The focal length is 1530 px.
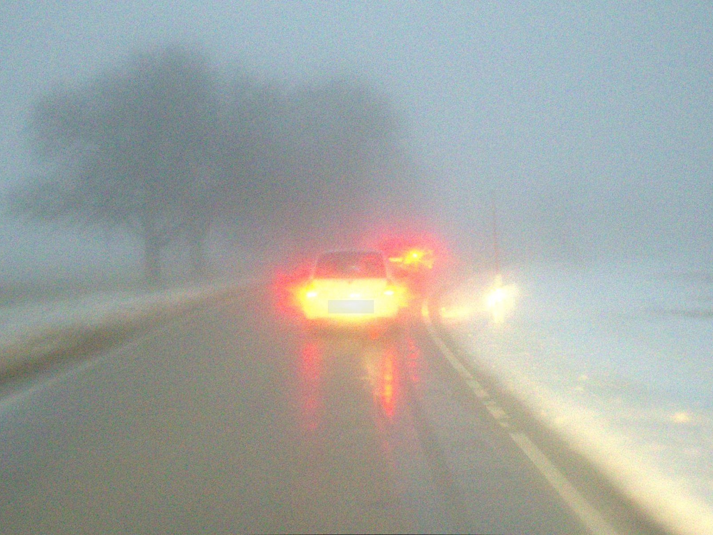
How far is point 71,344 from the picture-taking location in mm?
21929

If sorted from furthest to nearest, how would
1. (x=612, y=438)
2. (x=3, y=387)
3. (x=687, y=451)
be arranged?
1. (x=3, y=387)
2. (x=612, y=438)
3. (x=687, y=451)

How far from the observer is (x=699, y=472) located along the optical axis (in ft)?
31.2

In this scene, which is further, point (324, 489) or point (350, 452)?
point (350, 452)

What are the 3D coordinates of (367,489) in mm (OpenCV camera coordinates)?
(69, 1362, 9423)

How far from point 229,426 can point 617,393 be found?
412cm

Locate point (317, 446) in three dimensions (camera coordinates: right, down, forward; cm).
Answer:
(-29, 132, 1134)

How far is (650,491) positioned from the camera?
912cm

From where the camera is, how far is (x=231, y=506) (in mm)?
8723

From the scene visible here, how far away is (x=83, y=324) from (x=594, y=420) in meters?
14.6

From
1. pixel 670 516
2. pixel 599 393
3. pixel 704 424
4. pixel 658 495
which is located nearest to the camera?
pixel 670 516

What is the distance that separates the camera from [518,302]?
78.6ft

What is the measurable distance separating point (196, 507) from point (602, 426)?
432 centimetres

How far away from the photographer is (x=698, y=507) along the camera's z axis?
835 cm

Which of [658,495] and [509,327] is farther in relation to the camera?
[509,327]

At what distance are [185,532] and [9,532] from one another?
0.91 metres

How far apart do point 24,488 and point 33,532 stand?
136cm

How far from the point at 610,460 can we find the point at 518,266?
13.4 meters

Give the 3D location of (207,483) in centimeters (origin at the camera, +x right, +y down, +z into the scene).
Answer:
(-94, 135, 966)

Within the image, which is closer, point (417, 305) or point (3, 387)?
point (3, 387)

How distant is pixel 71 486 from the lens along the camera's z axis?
9.52 meters

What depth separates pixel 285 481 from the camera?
382 inches

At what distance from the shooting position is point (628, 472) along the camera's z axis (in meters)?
10.1
